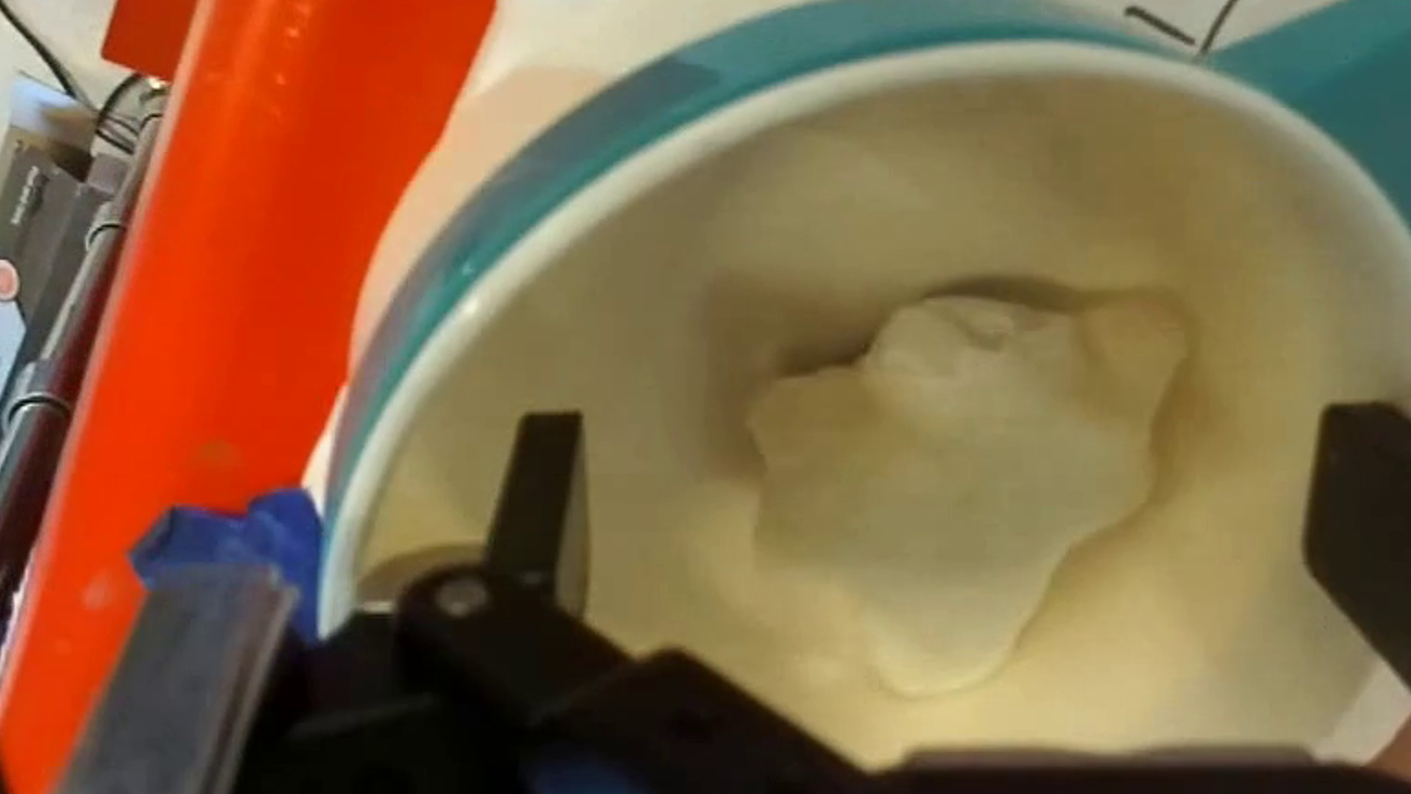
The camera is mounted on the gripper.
Prompt: If tape were laid horizontally from the left edge of the picture, which would it reach only using more tape, the chest or the doll?
Options: the chest | the doll
Response: the doll

Prompt: Counting the doll and the chest, how many lie further left in the image than the chest: one or none?
Options: one | none
Response: none

